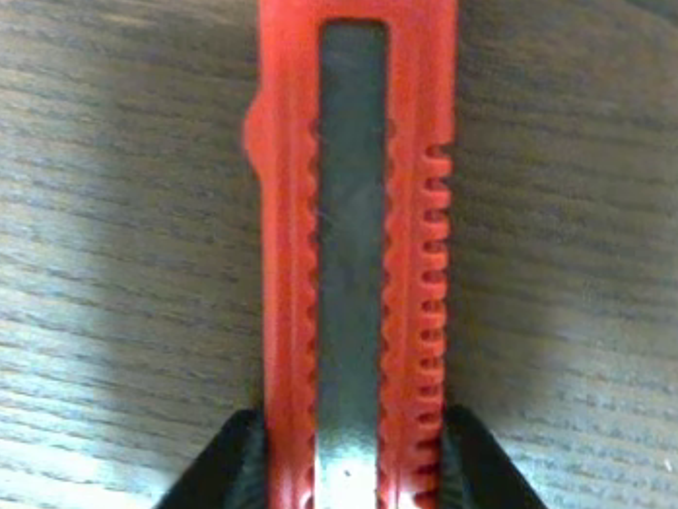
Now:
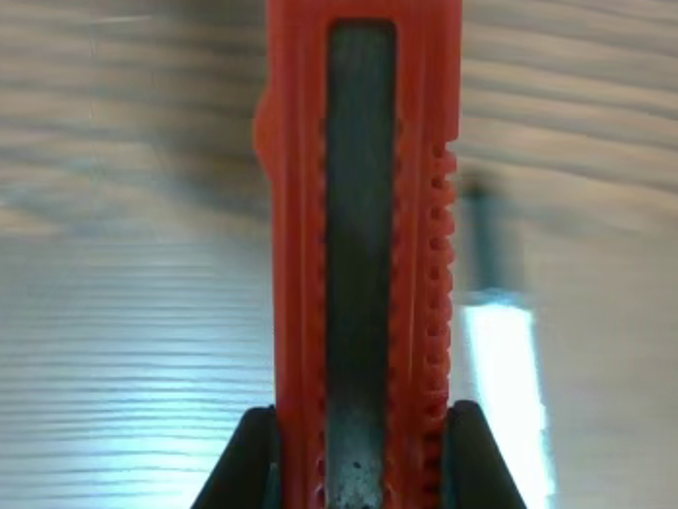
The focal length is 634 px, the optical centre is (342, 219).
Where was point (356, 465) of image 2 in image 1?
moved
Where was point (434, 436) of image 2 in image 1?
on the gripper
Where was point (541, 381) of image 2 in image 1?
out of view
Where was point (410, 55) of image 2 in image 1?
moved
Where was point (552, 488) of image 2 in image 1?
out of view
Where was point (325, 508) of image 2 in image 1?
moved
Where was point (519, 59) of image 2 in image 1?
out of view
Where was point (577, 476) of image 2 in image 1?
out of view
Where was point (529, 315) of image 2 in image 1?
out of view
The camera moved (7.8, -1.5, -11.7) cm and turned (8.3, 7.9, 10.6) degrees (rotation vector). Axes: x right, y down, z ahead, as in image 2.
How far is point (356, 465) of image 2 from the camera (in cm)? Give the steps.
Match in image 1: it moved, so can't triangulate
Depth ≈ 8.2 cm
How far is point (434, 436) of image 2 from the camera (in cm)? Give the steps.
Match in image 1: it moves with the camera, so can't triangulate
Depth ≈ 8.0 cm
